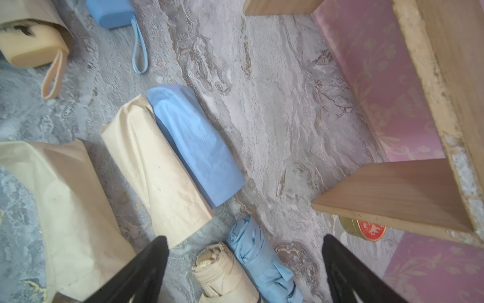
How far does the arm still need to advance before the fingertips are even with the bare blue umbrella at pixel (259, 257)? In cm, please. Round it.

9 centimetres

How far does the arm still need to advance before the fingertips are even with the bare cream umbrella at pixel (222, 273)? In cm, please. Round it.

6 centimetres

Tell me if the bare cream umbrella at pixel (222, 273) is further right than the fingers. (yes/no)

no

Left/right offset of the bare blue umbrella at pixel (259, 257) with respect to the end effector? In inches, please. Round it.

right by 1 inch

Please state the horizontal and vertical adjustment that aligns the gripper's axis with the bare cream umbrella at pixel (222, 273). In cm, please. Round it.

left by 2 centimetres, down by 13 centimetres

